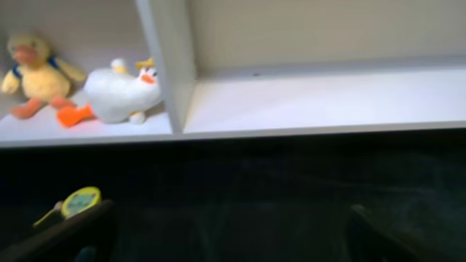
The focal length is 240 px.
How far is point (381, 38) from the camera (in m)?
0.421
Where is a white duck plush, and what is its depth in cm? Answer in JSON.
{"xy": [124, 94], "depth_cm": 31.9}
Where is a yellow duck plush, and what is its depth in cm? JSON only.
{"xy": [39, 72], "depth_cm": 38.5}
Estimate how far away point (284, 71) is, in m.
0.440
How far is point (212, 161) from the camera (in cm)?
40.3
